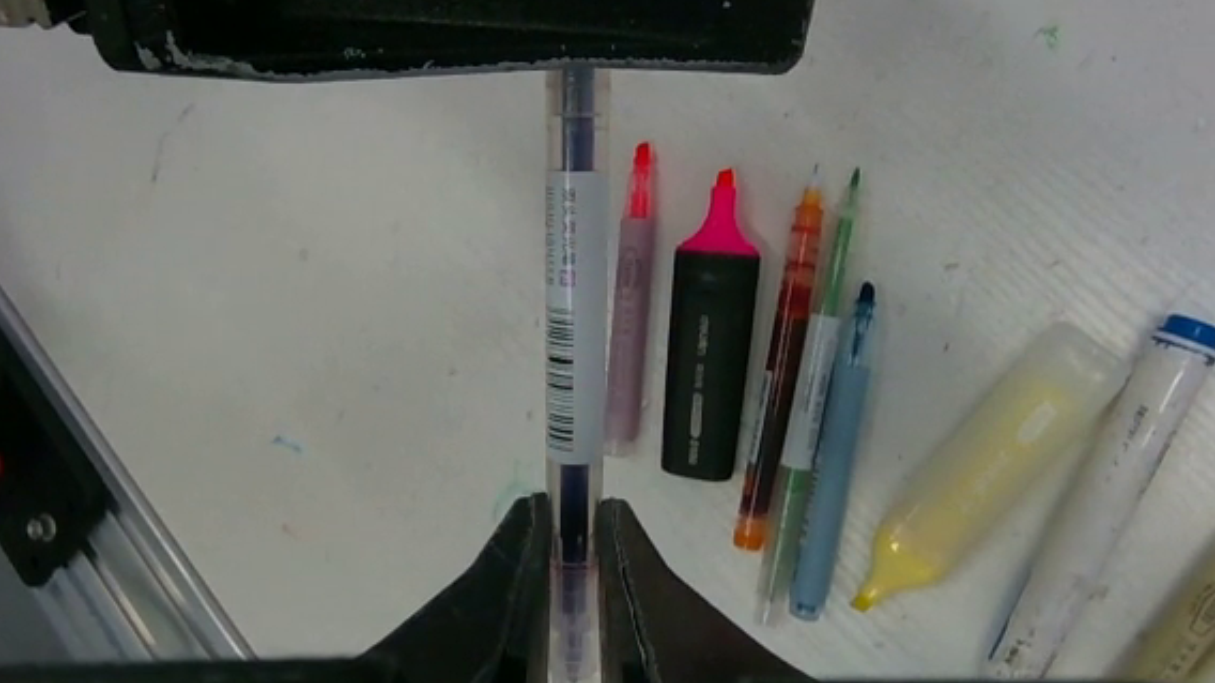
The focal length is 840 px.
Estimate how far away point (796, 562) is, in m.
0.265
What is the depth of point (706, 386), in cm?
26.7
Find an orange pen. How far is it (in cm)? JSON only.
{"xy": [805, 240], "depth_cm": 25.9}
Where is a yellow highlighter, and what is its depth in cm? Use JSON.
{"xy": [1047, 401], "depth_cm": 22.8}
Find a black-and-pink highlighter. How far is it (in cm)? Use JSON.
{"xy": [715, 262], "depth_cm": 26.2}
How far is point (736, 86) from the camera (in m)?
0.273
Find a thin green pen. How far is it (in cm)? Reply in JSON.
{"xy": [818, 358], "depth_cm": 25.7}
